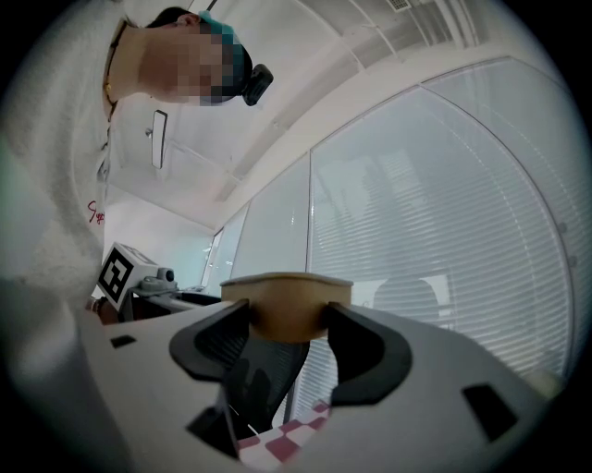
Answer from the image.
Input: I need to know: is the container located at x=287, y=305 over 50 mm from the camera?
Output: Yes
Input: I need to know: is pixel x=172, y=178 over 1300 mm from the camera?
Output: Yes
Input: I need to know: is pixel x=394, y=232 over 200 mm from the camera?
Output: Yes
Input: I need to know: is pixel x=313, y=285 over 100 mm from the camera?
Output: No
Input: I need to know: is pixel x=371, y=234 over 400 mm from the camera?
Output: Yes
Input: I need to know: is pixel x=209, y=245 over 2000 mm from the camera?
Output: Yes
